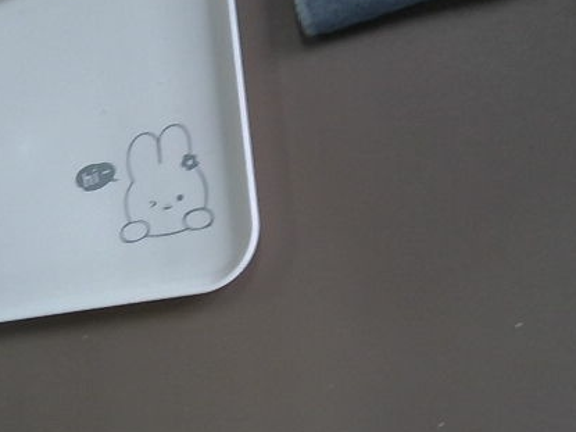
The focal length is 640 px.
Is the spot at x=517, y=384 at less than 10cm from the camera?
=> No
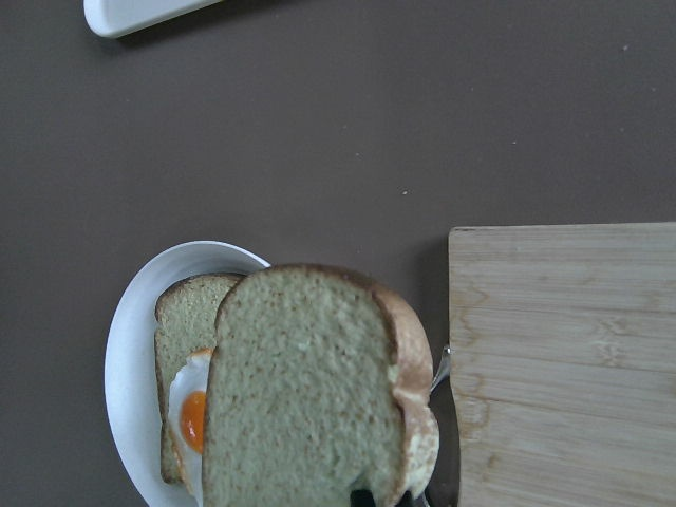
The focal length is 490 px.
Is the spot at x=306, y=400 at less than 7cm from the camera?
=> No
